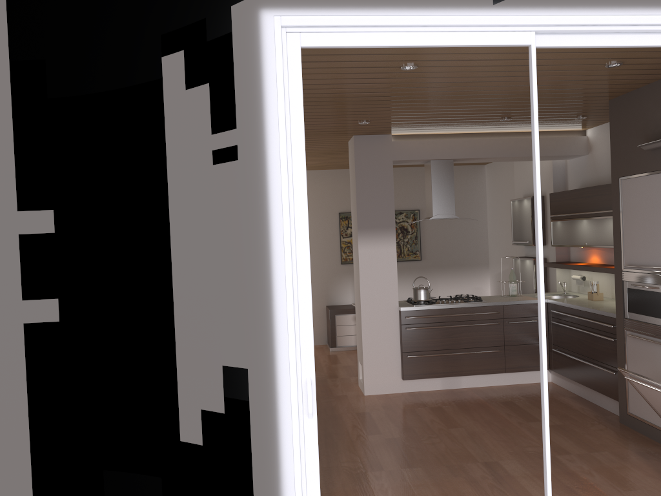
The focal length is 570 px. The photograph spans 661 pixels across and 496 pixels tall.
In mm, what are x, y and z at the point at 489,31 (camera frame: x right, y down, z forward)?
(700, -953, 2519)

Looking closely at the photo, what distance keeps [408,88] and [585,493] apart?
2908mm

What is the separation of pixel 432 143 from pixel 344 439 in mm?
3120

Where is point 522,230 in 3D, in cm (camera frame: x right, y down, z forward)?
(240, -21, 717)

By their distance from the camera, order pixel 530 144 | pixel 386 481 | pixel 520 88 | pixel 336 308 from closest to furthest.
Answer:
pixel 386 481
pixel 520 88
pixel 530 144
pixel 336 308

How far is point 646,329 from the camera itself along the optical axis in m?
4.43

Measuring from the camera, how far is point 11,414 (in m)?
2.30

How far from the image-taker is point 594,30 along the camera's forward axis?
2570 millimetres

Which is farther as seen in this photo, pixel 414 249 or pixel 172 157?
pixel 414 249

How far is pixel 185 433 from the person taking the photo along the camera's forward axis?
2.38 meters

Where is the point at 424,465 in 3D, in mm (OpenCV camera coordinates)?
(672, 1559, 4096)

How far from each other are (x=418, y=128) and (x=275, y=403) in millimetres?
3916

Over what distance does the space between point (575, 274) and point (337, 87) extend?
4.03 metres

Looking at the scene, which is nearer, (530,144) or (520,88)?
(520,88)

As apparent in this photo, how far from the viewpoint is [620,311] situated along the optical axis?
4746mm

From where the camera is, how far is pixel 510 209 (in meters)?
8.23

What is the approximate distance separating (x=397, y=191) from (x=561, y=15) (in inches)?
253

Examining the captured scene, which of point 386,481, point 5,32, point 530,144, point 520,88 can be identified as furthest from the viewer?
point 530,144

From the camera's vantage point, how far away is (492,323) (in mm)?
5985

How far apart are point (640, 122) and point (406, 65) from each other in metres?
2.10

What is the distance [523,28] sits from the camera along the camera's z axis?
2.53m

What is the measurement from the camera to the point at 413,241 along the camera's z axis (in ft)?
29.4
